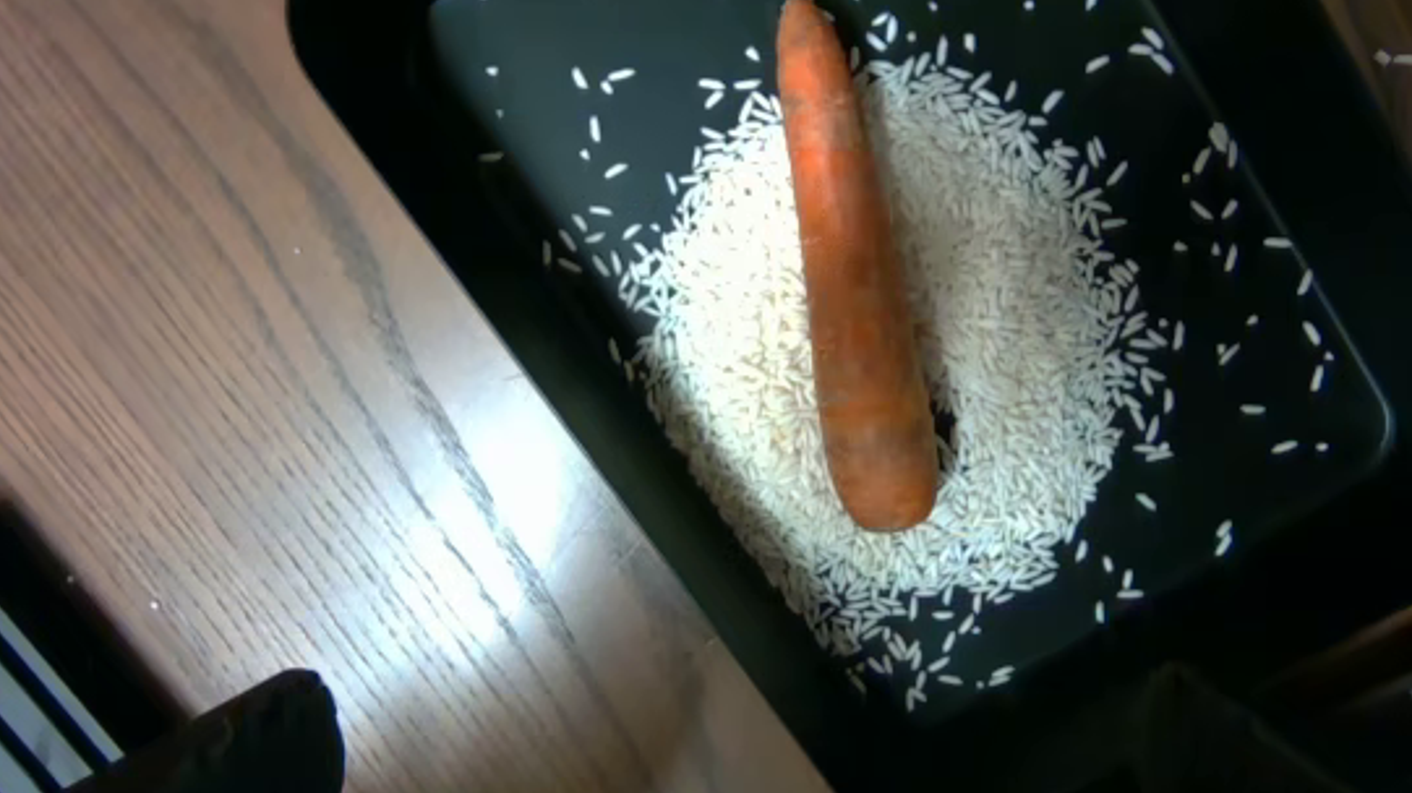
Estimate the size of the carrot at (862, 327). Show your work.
True size: about 12.7 cm
Endpoints: (817, 8), (891, 527)
Size in the image = sqrt((891 - 817)^2 + (527 - 8)^2) = 524 px
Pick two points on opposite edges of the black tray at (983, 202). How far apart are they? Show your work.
True size: about 18.8 cm
Endpoints: (577, 434), (1318, 11)
Size in the image = sqrt((1318 - 577)^2 + (434 - 11)^2) = 853 px
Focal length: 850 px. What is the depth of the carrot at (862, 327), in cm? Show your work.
Depth = focal length * true size / size in the image = 850 * 12.7 / 524 = 20.6 cm
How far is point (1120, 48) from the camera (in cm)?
21.0
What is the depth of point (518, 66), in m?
0.224
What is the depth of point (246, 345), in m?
0.251
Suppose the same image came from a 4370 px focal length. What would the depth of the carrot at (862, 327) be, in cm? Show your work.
Depth = focal length * true size / size in the image = 4370 * 12.7 / 524 = 105.9 cm
